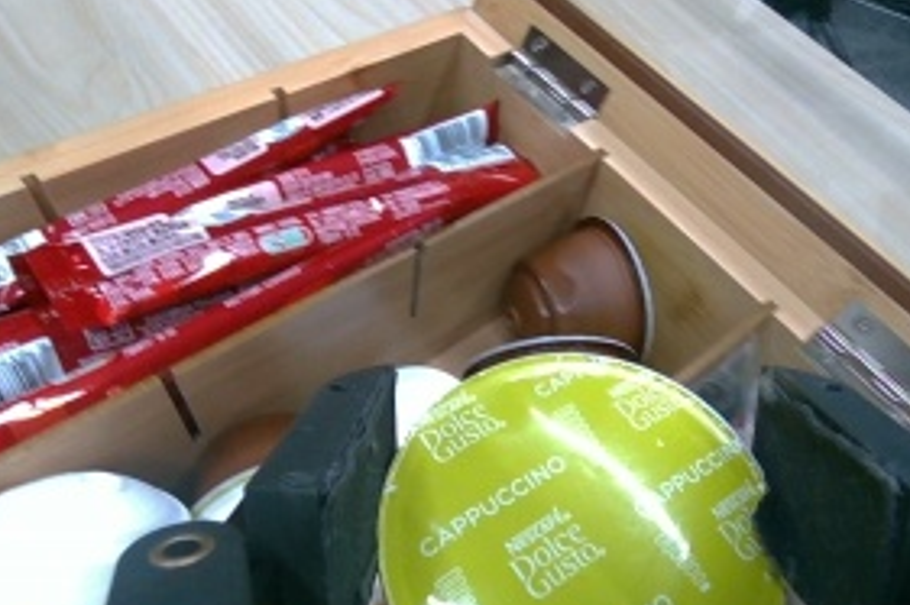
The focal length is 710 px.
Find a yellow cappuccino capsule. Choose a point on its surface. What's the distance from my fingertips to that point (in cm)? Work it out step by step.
Where the fingertips would meet: at (569, 409), depth ≈ 11.2 cm
Yellow cappuccino capsule: at (578, 574), depth ≈ 7.5 cm
Forward = object depth - fingertip depth = 7.5 - 11.2 = -3.7 cm
Right of the fingertips ≈ -0.2 cm
Down from the fingertips ≈ 1.6 cm
Straight-line distance = √(forward² + right² + down²) = √((-3.7)² + (-0.2)² + 1.6²) = 4.0 cm
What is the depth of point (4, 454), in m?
0.140
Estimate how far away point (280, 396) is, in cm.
19.0
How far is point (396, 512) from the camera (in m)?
0.081
